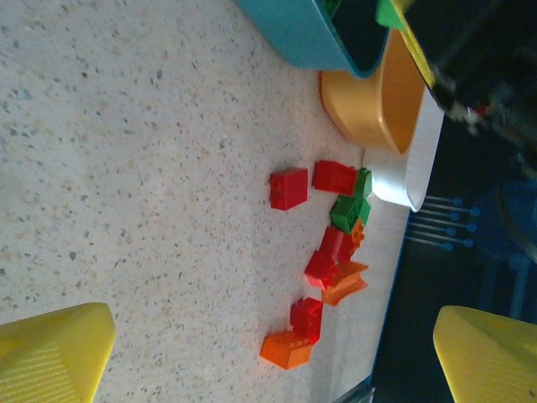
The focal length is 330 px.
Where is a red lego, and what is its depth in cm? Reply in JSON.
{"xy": [289, 182], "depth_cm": 28.2}
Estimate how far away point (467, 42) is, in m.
0.153
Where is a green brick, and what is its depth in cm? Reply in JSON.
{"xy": [344, 213], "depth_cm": 38.4}
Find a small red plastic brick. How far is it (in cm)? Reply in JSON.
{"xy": [306, 311], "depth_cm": 34.5}
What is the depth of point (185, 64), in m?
0.192
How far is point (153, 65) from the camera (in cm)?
17.6
